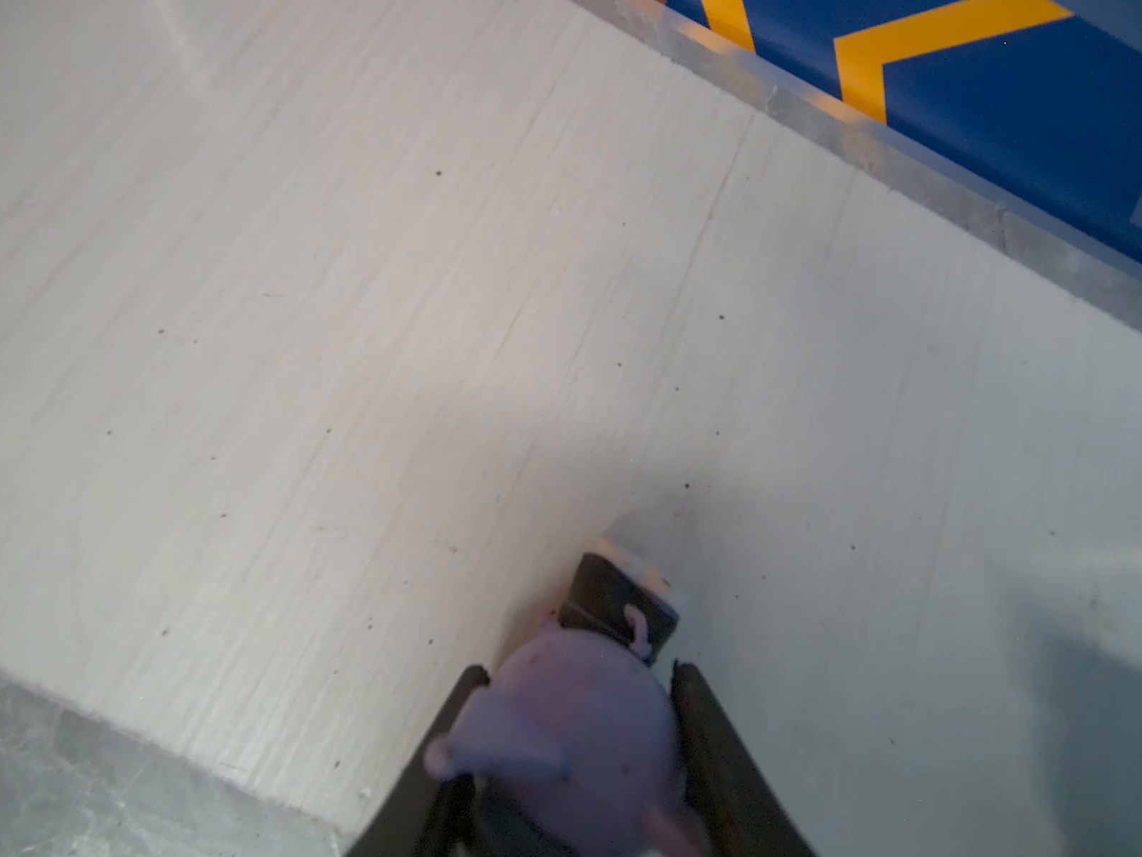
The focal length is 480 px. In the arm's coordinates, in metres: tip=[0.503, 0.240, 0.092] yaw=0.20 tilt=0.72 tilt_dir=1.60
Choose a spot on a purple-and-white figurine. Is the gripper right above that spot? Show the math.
Purple-and-white figurine: pixel (579, 734)
Where the gripper would land: (574, 689)
Error right in the picture ≈ -0.002 m
Error up in the picture ≈ -0.001 m
Picture right, in the arm's axes = (cos(yaw), sin(yaw)) = (cos(0.20), sin(0.20)) = (0.980, 0.199)
Picture up, in the arm's axes = (-sin(yaw), cos(yaw)) = (-0.199, 0.980)
Move = error right × picture right + error up × picture up = -0.002 × (0.980, 0.199) + (-0.001) × (-0.199, 0.980) = (-0.002, -0.001) m
Goal = tip + move = (0.503, 0.240) + (-0.002, -0.001) = (0.501, 0.239) m
Length of the move = √((-0.002)² + (-0.001)²) = 0.002 m
Lined up (within 0.02 m)? 0.002 < 0.02, so yes
